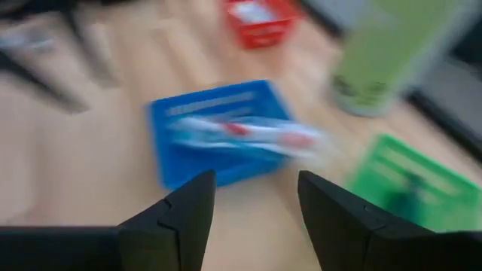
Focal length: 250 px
> How far ahead, along the approach direction, is the blue basket seen at 245,98 from the gripper fingers?
9.0 inches
> Sideways move to line up with the blue basket seen at 245,98, please.
0.1 inches left
